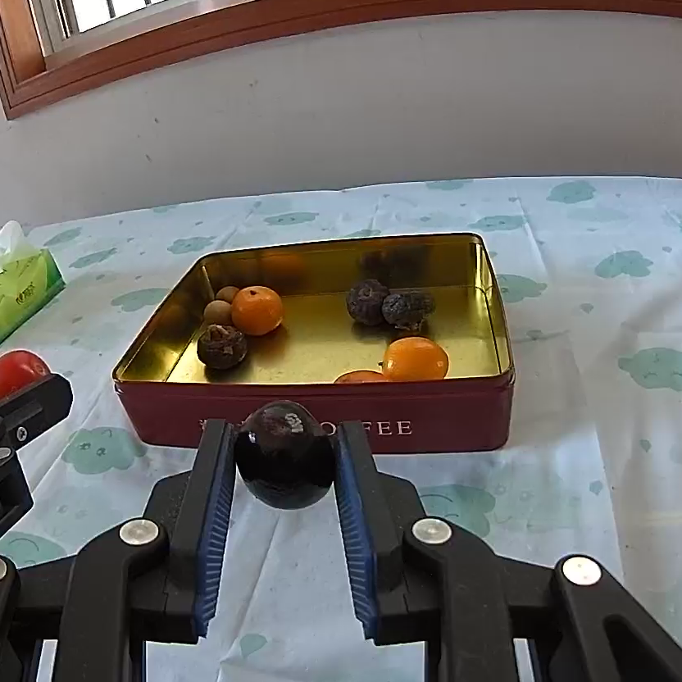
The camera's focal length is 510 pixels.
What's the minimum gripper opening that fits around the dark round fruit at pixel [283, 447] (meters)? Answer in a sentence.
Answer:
The dark round fruit at pixel [283, 447] is approximately 0.022 m in width.
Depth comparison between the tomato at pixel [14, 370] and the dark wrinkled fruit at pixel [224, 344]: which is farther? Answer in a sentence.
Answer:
Seen from the camera, of the tomato at pixel [14, 370] and the dark wrinkled fruit at pixel [224, 344] the further one is the dark wrinkled fruit.
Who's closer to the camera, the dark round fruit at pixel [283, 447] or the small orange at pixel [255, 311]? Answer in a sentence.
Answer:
Between the dark round fruit at pixel [283, 447] and the small orange at pixel [255, 311], the one closer to the camera is the dark round fruit.
